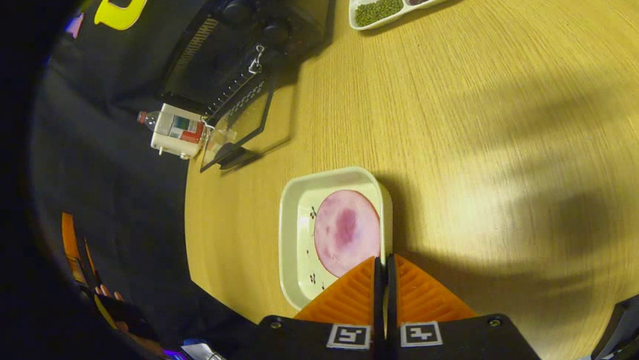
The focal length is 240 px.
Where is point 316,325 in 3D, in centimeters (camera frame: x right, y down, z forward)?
(-0.5, 6.0, 7.4)

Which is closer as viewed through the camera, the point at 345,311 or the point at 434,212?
the point at 345,311

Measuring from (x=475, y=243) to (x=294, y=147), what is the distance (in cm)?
23.0

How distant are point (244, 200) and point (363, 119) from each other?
0.822ft

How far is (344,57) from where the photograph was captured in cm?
25.7

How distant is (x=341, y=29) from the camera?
27.9cm

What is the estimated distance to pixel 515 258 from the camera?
0.103 m

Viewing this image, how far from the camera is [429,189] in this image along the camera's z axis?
15.6 cm

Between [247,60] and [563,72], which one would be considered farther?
[247,60]

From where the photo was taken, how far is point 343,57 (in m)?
0.259

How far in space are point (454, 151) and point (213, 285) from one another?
0.580 meters

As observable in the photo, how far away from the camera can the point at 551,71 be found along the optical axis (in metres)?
0.089

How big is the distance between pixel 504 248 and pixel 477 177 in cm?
5.7

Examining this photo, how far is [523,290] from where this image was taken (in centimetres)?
9.3

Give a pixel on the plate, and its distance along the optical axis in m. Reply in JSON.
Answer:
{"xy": [294, 238], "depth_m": 0.230}

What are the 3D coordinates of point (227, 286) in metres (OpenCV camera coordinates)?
(-0.200, 0.240, 0.416)

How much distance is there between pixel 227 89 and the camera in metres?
0.356

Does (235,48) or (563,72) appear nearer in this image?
(563,72)
